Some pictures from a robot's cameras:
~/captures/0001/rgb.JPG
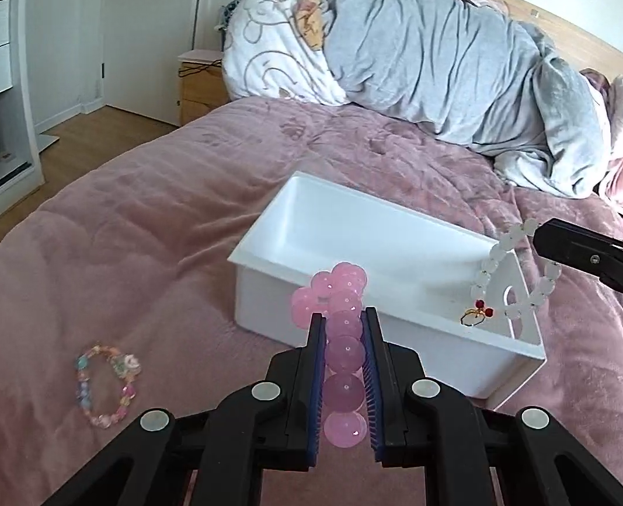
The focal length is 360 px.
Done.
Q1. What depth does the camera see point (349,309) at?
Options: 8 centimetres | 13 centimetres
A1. 13 centimetres

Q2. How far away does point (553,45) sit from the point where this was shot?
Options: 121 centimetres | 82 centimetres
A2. 82 centimetres

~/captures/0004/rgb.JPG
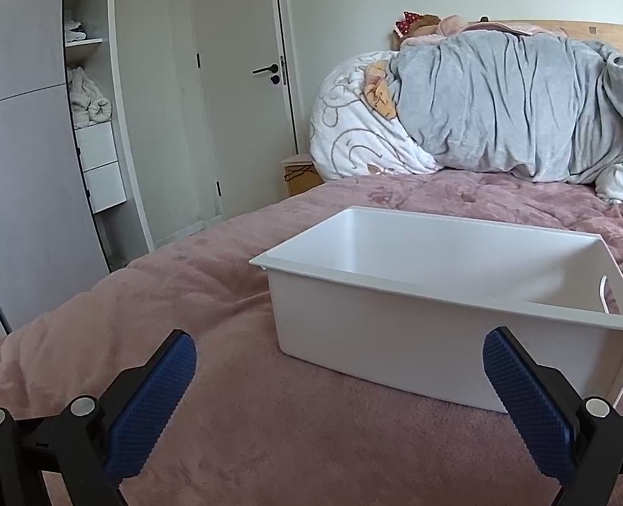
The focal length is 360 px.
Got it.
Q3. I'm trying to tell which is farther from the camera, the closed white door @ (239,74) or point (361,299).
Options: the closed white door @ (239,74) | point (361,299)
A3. the closed white door @ (239,74)

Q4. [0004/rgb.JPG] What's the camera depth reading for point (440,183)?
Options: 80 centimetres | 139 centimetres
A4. 80 centimetres

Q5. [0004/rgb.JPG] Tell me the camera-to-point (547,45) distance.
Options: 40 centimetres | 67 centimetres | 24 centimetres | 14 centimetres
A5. 67 centimetres

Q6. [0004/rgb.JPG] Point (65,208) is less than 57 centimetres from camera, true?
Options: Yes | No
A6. No

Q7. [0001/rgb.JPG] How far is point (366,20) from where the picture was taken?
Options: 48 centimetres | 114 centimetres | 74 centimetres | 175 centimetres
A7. 74 centimetres

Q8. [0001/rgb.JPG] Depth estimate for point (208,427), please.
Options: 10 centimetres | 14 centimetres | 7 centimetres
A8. 7 centimetres

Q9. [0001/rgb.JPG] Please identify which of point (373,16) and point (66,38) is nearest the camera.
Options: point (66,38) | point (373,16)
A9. point (373,16)

